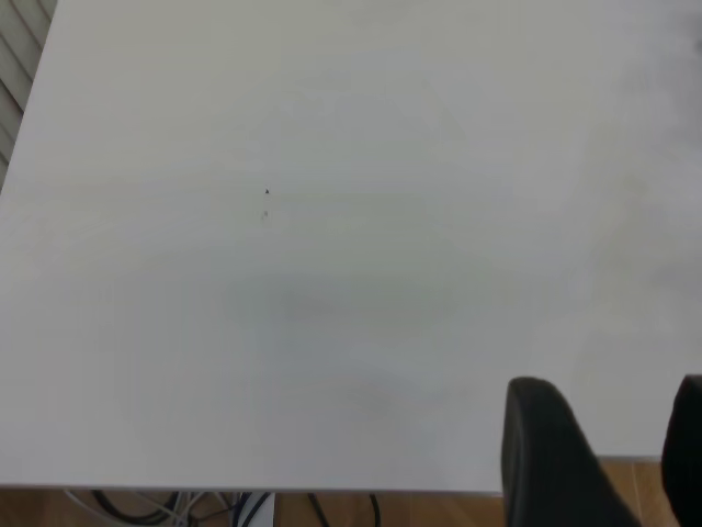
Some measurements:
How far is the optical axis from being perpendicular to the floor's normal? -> 62°
